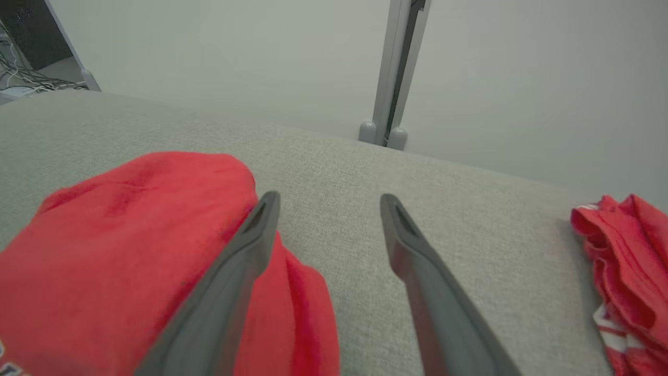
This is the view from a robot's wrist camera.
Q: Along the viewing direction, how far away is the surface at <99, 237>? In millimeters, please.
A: 102
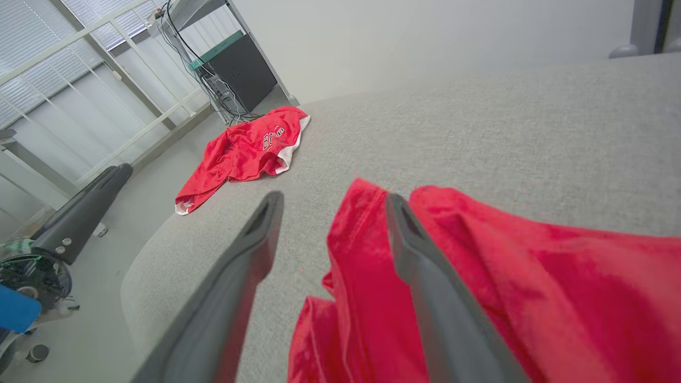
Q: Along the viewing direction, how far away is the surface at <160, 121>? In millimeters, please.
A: 2619
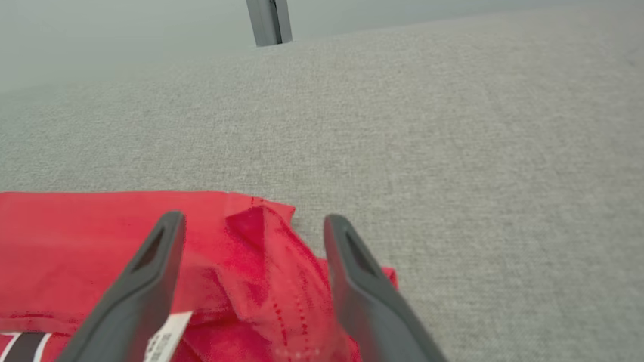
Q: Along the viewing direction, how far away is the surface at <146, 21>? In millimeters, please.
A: 601
